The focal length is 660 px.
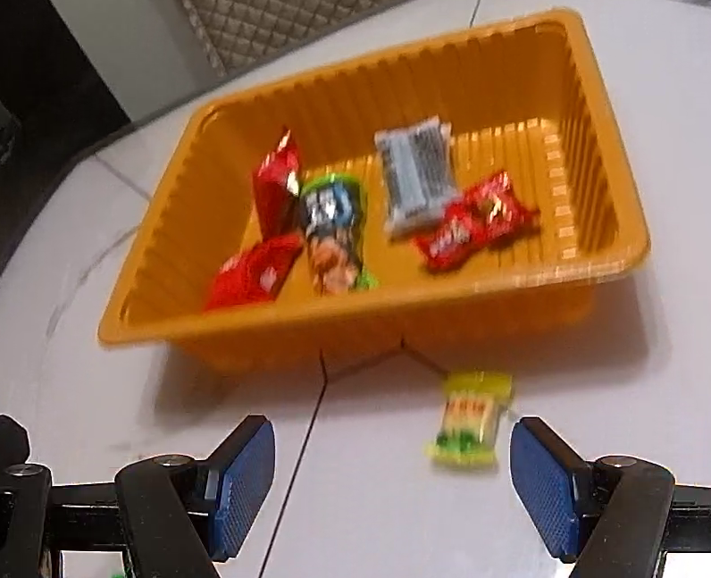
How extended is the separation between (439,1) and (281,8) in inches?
25.40

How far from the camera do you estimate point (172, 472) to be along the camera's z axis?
0.321 feet

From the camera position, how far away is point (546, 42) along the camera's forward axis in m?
0.386

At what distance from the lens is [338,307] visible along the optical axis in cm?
29.1

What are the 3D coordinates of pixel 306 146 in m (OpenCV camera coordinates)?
(-0.035, -0.100, 0.465)

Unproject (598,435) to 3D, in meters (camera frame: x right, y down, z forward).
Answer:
(0.107, 0.066, 0.279)

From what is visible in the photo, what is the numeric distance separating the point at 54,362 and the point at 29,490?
41.9cm

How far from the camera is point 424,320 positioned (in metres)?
0.324

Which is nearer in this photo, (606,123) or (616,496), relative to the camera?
(616,496)

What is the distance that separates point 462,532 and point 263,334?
0.142m

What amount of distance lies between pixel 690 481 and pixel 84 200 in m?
0.554

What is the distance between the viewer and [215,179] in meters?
0.450

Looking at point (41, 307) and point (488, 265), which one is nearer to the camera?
point (488, 265)

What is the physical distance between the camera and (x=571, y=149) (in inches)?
14.52

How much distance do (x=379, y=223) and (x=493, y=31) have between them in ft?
0.465

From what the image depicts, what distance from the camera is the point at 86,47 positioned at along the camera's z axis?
1.376m

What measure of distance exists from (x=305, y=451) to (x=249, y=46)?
1.018 m

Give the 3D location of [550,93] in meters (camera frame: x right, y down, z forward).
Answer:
(0.124, -0.125, 0.403)

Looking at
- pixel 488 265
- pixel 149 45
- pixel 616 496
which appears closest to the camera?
pixel 616 496

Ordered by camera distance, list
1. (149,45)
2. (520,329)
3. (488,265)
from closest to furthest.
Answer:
(520,329) → (488,265) → (149,45)

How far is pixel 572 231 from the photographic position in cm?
35.1

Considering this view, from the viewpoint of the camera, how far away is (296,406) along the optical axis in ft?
1.161

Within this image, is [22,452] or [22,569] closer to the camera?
[22,569]
